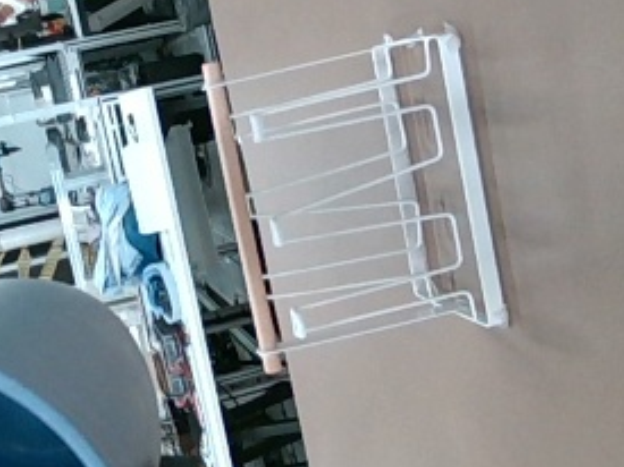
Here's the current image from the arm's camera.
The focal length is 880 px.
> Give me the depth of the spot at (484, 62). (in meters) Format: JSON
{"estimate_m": 0.631}
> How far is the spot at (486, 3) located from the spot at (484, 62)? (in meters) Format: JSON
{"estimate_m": 0.043}
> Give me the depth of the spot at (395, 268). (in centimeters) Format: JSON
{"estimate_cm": 85.6}
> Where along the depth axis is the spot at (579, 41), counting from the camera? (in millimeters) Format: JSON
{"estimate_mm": 527}
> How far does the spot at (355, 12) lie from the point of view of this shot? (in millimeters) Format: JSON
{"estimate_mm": 828}
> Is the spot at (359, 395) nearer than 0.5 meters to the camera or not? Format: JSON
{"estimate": false}
